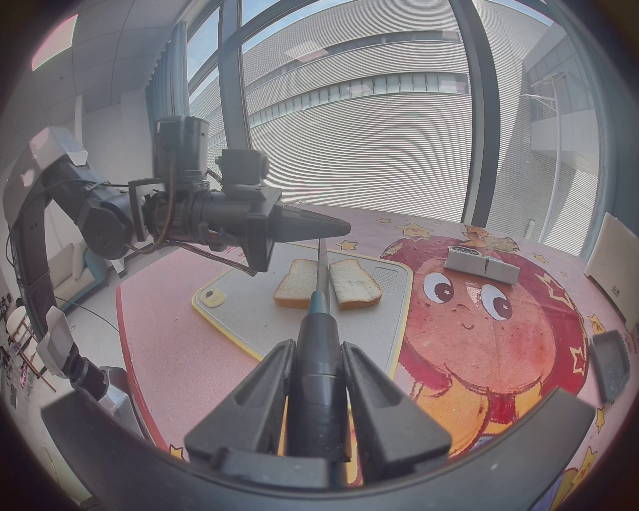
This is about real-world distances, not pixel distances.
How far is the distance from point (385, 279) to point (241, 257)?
0.799ft

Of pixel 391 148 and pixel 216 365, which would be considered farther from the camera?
pixel 391 148

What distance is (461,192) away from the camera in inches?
23.81

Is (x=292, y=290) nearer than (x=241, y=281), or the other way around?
(x=292, y=290)

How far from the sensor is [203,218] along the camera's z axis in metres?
0.136

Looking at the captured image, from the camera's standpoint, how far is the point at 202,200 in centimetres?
13.5

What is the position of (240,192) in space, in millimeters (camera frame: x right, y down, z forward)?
(-69, -55, 138)

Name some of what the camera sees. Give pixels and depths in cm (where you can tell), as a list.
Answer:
- knife (320, 266)
- grey cutting board (253, 313): 17.8 cm

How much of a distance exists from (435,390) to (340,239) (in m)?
0.277

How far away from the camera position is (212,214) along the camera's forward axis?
135 millimetres

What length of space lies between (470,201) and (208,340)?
0.928 meters

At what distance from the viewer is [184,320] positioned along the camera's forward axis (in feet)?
0.572

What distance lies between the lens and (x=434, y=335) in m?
0.138

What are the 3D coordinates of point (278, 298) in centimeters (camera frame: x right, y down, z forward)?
(-4.4, 4.5, 18.0)

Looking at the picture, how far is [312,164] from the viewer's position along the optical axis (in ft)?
2.674

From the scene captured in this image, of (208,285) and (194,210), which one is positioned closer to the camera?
(194,210)

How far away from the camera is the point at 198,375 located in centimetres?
11.7

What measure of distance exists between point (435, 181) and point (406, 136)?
231 mm
